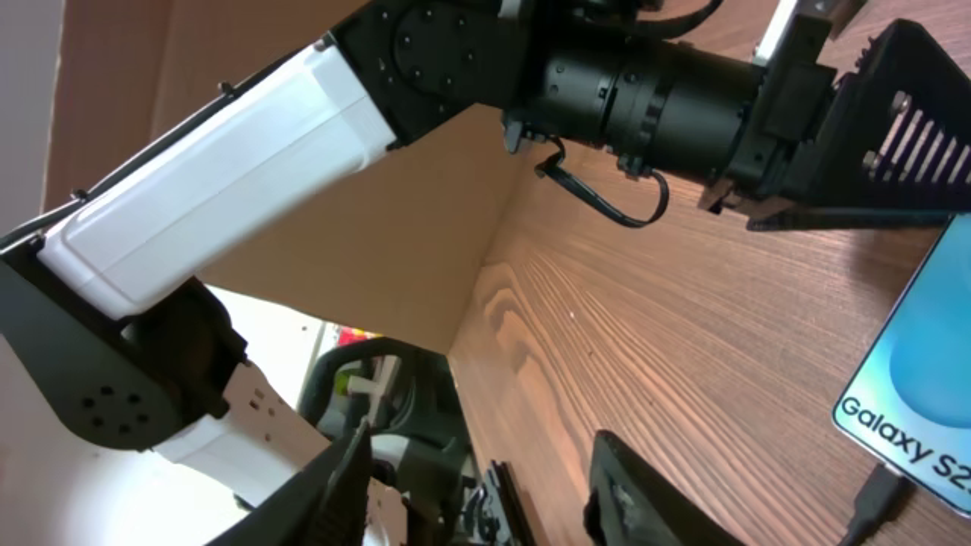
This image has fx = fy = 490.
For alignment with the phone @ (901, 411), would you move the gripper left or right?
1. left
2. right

2. right

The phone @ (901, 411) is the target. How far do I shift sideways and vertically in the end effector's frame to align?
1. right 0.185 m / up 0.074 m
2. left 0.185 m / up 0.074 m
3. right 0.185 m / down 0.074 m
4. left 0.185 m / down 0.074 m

3. right 0.185 m / down 0.074 m

